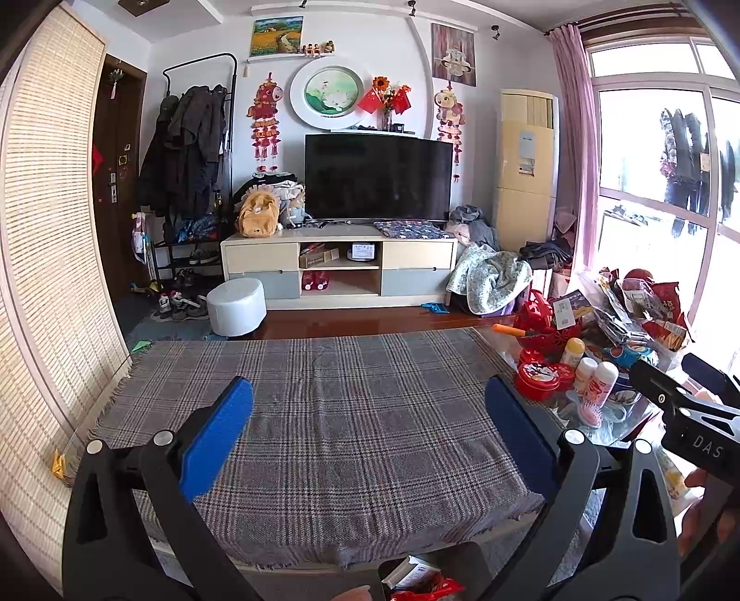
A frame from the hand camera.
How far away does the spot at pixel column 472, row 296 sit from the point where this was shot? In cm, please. about 173.4 cm
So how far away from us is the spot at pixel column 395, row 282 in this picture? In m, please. about 1.782 m
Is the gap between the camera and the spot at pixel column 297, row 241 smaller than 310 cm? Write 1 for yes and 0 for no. 1
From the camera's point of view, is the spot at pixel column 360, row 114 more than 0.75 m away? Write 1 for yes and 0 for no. 1
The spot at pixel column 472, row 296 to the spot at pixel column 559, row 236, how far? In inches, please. about 35.6 in
